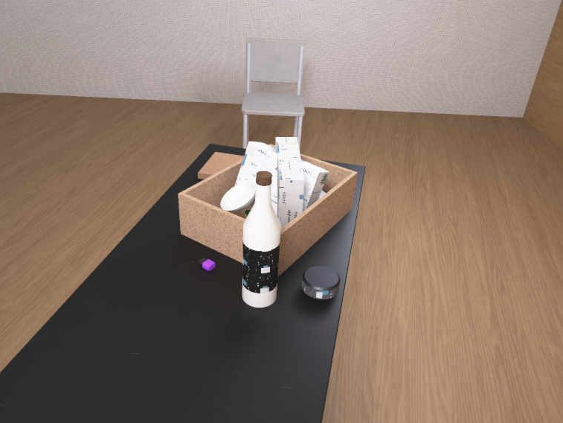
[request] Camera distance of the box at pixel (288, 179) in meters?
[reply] 1.11
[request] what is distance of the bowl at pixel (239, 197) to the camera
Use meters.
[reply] 1.27
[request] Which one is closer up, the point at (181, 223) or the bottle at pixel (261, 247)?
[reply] bottle at pixel (261, 247)
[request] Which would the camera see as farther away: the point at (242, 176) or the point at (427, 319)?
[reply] point at (427, 319)
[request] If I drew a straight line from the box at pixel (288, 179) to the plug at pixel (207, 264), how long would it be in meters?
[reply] 0.27
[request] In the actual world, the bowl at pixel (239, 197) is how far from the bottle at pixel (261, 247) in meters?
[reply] 0.36
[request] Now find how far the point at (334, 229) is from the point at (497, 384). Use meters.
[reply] 1.19
